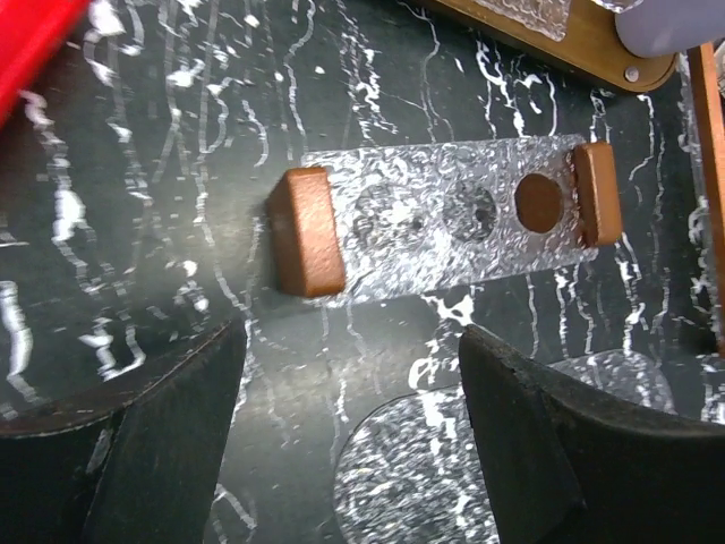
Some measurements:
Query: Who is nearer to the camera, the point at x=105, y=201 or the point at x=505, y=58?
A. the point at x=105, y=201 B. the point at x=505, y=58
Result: A
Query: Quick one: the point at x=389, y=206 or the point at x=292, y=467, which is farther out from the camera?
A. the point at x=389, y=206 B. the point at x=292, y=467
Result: B
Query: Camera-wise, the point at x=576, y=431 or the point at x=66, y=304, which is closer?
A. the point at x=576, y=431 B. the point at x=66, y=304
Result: A
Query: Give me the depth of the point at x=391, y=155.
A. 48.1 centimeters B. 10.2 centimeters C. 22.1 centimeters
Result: C
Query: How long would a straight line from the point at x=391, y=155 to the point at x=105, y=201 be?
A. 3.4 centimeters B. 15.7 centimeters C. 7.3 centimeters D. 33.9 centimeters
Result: B
